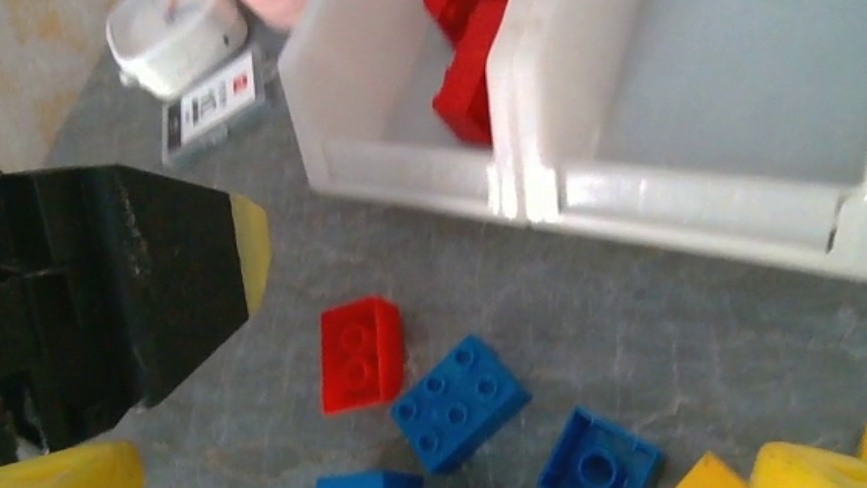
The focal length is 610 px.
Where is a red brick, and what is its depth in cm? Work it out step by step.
Position in the image: (362, 354)
Edge pixels: (361, 298), (363, 408)
Apparent span = sqrt((363 - 361)^2 + (408 - 298)^2) = 110 px
Actual span: about 4.9 cm
Depth = focal length * actual span / apparent span = 610 * 4.9 / 110 = 27.2 cm
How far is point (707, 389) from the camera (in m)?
0.218
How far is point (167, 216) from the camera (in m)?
0.148
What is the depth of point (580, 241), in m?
0.262
